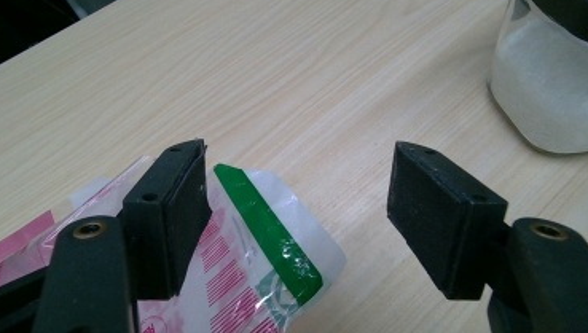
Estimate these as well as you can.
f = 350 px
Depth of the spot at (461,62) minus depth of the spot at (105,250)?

by 17.8 cm

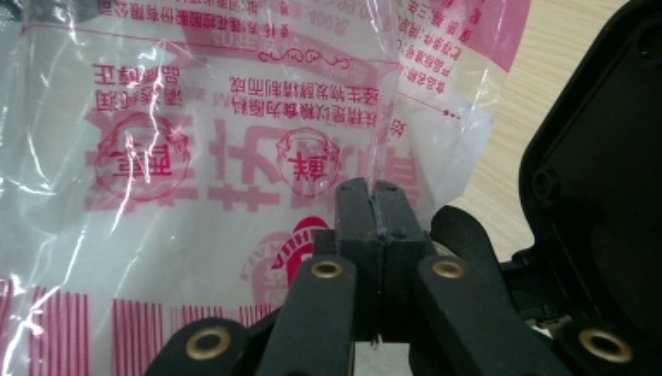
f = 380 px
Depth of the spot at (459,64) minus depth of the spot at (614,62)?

by 5.4 cm

